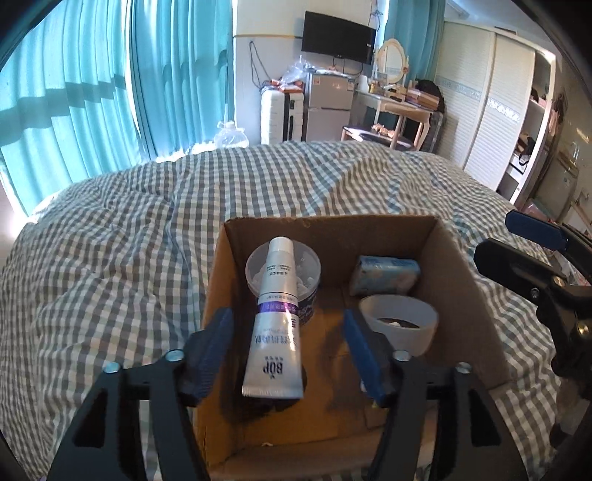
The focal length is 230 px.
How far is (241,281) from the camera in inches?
8.70

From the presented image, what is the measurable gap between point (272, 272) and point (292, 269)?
1.6 cm

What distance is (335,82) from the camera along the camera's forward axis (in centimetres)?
141.8

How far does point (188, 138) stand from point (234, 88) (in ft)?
2.122

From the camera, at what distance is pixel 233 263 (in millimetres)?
200

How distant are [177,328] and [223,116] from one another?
2.156 m

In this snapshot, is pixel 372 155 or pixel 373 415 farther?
pixel 372 155

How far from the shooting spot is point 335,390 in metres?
0.189

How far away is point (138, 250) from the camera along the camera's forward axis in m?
0.260

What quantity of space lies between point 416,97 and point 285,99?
1350 mm

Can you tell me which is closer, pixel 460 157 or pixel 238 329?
pixel 238 329

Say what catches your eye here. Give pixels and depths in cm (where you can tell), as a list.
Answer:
- upturned plastic bottle (306,273): 17.8 cm
- white BOP tube (275,326): 13.0 cm
- cardboard box (455,266): 17.5 cm
- white tape roll (398,324)
- checked duvet (110,259): 23.4 cm
- blue tissue pack (384,276): 22.7 cm

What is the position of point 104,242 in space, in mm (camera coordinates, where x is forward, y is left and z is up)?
(244, 256, 15)

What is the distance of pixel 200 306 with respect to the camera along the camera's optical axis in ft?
0.755

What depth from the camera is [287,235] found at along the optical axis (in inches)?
7.90

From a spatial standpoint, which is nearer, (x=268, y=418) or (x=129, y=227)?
(x=268, y=418)

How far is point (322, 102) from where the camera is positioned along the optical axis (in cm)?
151.6

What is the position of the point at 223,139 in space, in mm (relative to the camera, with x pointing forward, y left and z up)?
(1364, 433, 774)
